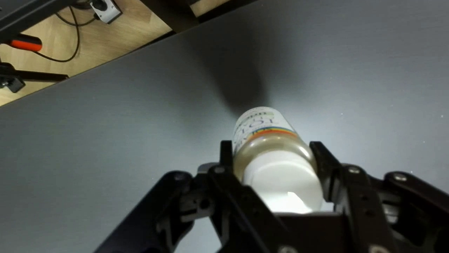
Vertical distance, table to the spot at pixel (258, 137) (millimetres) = 153
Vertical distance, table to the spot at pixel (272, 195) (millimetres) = 176
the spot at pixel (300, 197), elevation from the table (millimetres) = 175
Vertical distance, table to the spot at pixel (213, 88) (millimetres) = 0
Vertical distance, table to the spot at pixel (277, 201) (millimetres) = 176
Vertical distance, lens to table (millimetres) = 297
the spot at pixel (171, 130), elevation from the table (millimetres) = 0
